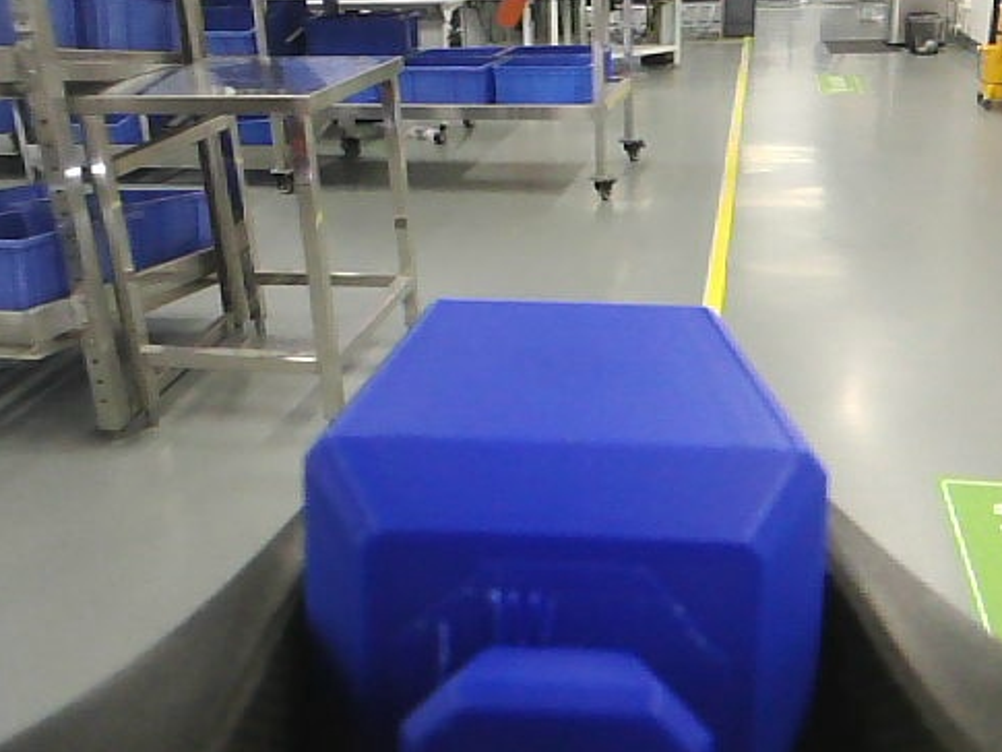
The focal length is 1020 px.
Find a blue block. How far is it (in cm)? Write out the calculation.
Pixel: (558, 403)
Edge pixels: (304, 567), (825, 567)
Size in pixels = 825 − 304 = 521 px
Physical size ≈ 4.6 cm
Distance = focal length × physical size ÷ size in pixels = 1020 × 4.6 ÷ 521 = 9.0 cm
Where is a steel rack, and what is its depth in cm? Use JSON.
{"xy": [73, 153], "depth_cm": 214.2}
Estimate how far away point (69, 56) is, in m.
2.20
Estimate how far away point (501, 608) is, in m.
0.08
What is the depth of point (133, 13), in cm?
246.6
